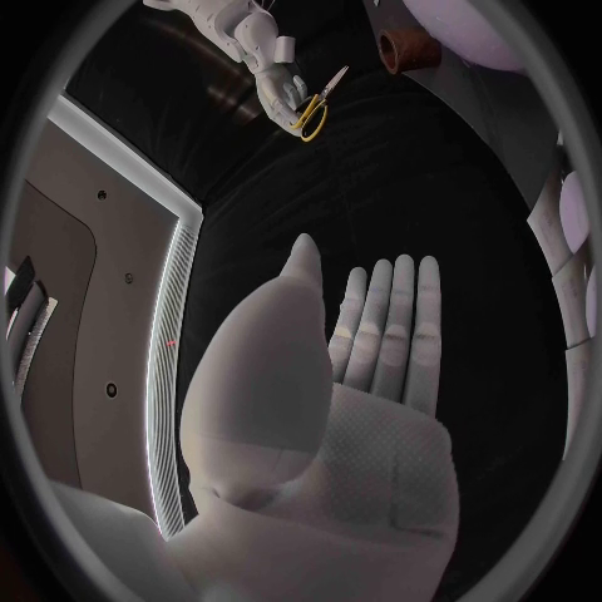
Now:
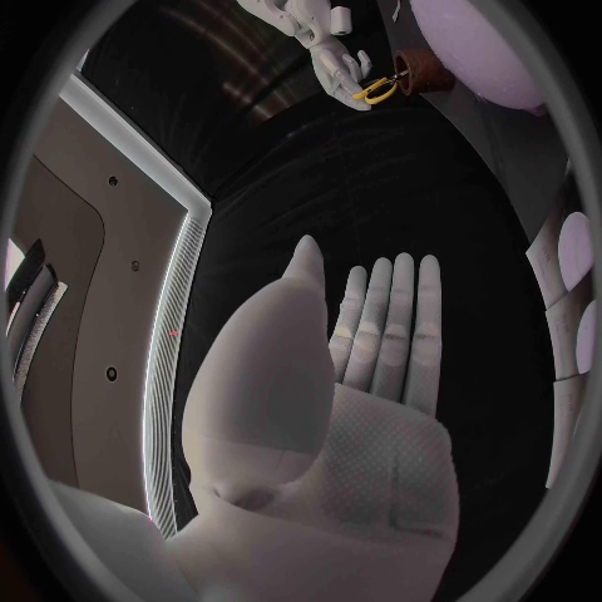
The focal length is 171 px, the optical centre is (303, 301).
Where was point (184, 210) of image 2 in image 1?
[175, 217]
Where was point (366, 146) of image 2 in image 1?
[355, 134]
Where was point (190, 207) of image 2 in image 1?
[180, 214]
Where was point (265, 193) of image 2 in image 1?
[255, 192]
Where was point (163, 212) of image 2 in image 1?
[154, 222]
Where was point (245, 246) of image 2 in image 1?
[238, 247]
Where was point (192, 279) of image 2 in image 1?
[187, 286]
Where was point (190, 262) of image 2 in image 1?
[183, 270]
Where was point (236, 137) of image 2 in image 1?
[223, 139]
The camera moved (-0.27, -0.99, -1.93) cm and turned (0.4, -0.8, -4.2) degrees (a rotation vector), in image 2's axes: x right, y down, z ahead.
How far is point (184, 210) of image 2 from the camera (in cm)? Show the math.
Same point in image 1: (175, 217)
Lens distortion: too large to triangulate
Depth by eye ≈ 123.1 cm
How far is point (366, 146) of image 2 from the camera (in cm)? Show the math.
Same point in image 1: (355, 134)
Lens distortion: too large to triangulate
Depth by eye ≈ 67.8 cm
